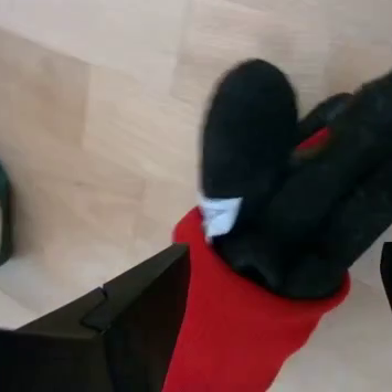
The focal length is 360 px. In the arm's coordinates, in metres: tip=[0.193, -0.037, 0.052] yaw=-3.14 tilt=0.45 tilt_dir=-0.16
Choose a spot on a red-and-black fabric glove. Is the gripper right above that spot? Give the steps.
Red-and-black fabric glove: pixel (303, 216)
Where the gripper would land: (288, 250)
Offset right in the image ≈ 0.003 m
Offset up in the image ≈ 0.011 m
Image right, in the arm's axes = (cos(yaw), sin(yaw)) = (cos(-3.14), sin(-3.14)) = (-1.000, -0.002)
Image up, in the arm's axes = (-sin(yaw), cos(yaw)) = (0.002, -1.000)
Move = offset right × image right + offset up × image up = 0.003 × (-1.000, -0.002) + 0.011 × (0.002, -1.000) = (-0.003, -0.011) m
Goal = tip + move = (0.193, -0.037) + (-0.003, -0.011) = (0.190, -0.048) m
Length of the move = √((-0.003)² + (-0.011)²) = 0.011 m
Lined up (within 0.02 m)? 0.011 < 0.02, so yes
